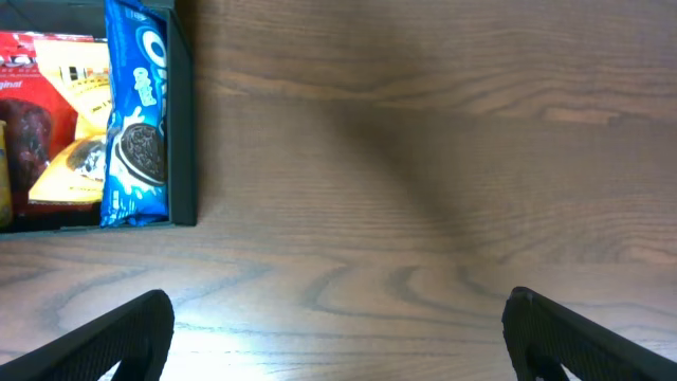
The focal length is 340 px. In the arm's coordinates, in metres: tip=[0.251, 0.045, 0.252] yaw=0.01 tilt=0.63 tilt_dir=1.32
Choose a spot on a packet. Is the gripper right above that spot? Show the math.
Packet: pixel (134, 184)
Going straight down, the gripper lands at: (288, 268)
Gap right in the image: about -0.114 m
Gap up in the image: about 0.063 m
Image right, in the arm's axes = (cos(yaw), sin(yaw)) = (cos(0.01), sin(0.01)) = (1.000, 0.010)
Image up, in the arm's axes = (-sin(yaw), cos(yaw)) = (-0.010, 1.000)
Move = gap right * image right + gap up * image up = -0.114 * (1.000, 0.010) + 0.063 * (-0.010, 1.000) = (-0.115, 0.062) m
Target = tip + move = (0.251, 0.045) + (-0.115, 0.062) = (0.136, 0.107) m
Distance to move = sqrt((-0.115)^2 + 0.062^2) = 0.131 m
Lined up (within 0.02 m)? 0.131 >= 0.02, so no
